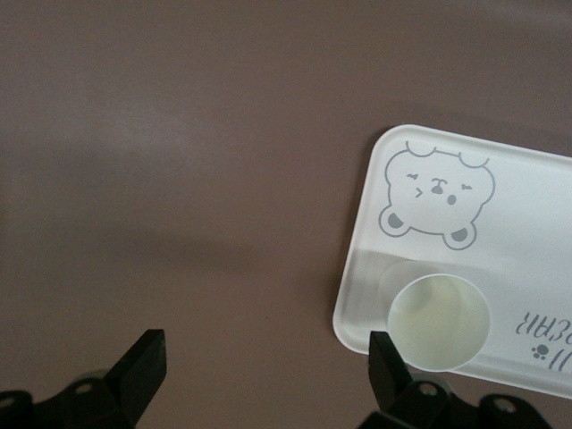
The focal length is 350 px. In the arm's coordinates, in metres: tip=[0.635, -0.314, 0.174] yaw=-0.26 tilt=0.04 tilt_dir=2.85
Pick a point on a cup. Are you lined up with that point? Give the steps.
Cup: pixel (439, 323)
Going straight down, the gripper lands at: (286, 265)
Offset right in the image ≈ 0.148 m
Offset up in the image ≈ -0.059 m
Image right, in the arm's axes = (cos(yaw), sin(yaw)) = (cos(-0.26), sin(-0.26)) = (0.966, -0.257)
Image up, in the arm's axes = (-sin(yaw), cos(yaw)) = (0.257, 0.966)
Move = offset right * image right + offset up * image up = 0.148 * (0.966, -0.257) + (-0.059) * (0.257, 0.966) = (0.128, -0.095) m
Target = tip + move = (0.635, -0.314) + (0.128, -0.095) = (0.763, -0.409) m
Distance to move = sqrt(0.128^2 + (-0.095)^2) = 0.159 m
Lined up (within 0.02 m)? 0.159 >= 0.02, so no
